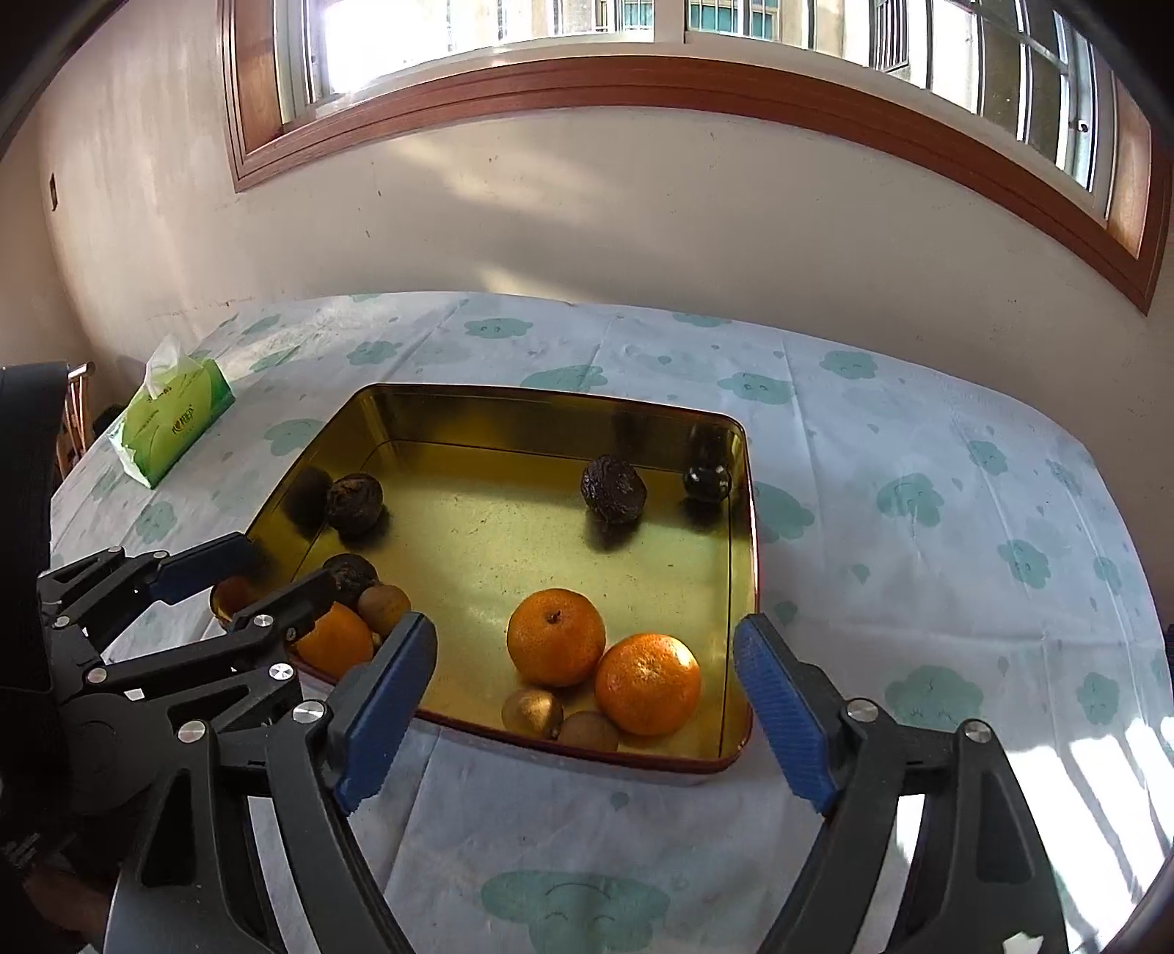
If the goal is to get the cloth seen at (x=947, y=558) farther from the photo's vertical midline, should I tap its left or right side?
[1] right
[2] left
2

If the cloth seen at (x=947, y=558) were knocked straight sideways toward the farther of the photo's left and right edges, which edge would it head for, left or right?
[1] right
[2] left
2

